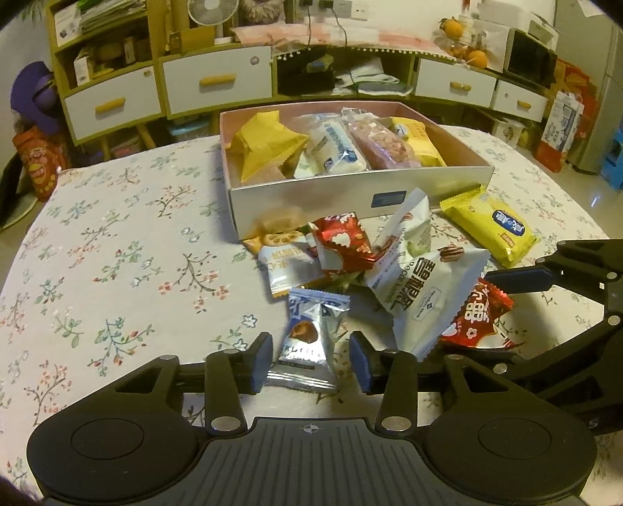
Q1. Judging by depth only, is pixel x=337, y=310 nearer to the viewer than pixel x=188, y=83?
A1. yep

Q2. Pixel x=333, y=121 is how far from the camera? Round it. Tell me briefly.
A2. Close to 26 centimetres.

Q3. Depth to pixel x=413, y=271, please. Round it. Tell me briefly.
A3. Looks like 14 centimetres.

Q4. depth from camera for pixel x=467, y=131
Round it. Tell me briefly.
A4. Pixel x=467, y=131 sits about 44 centimetres away.

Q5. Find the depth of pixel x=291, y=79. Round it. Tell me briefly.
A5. 85 centimetres or so.

